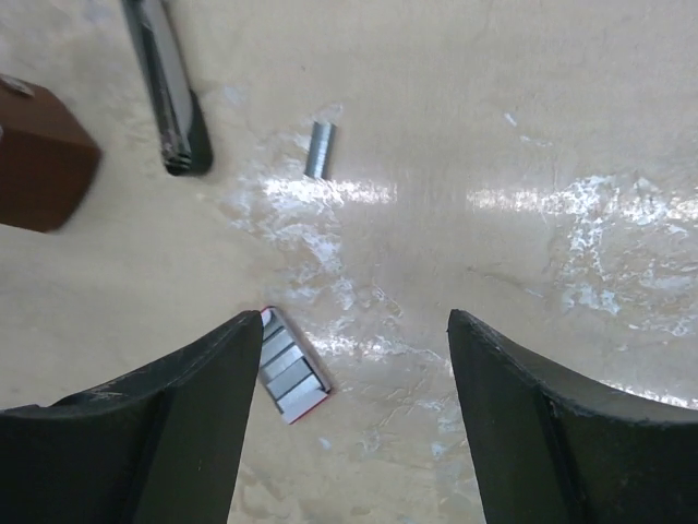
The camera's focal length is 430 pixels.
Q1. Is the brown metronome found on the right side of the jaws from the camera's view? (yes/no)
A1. No

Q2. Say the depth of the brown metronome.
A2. 318 millimeters

